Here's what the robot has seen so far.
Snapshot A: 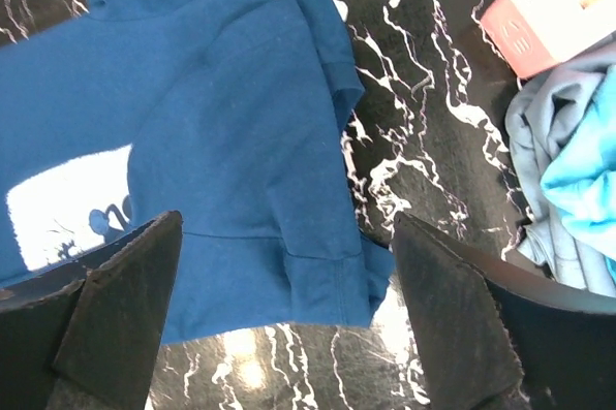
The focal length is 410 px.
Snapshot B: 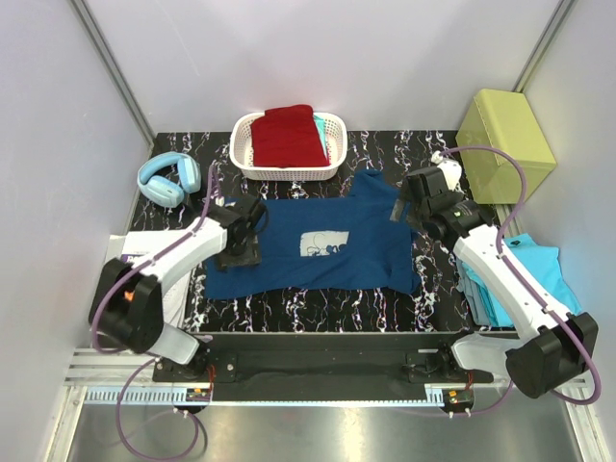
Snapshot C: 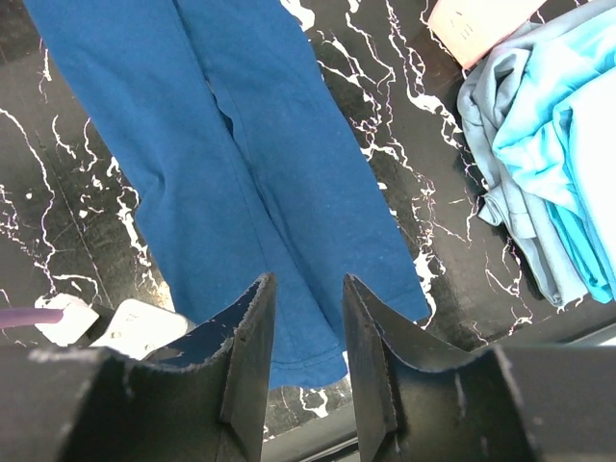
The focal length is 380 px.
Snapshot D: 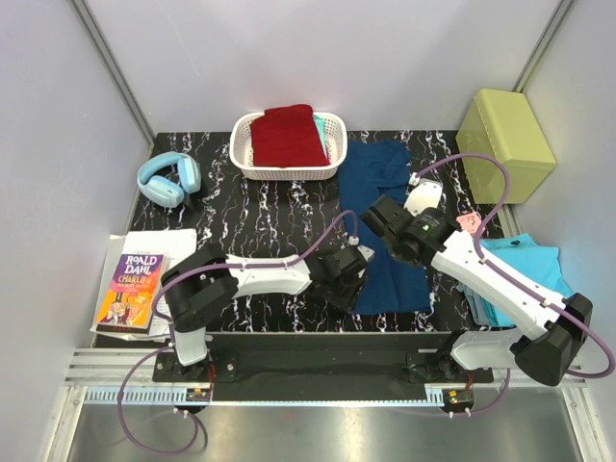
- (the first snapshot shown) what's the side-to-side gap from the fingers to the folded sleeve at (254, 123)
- left: 25 millimetres
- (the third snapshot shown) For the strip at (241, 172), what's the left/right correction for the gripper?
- left: 58 millimetres
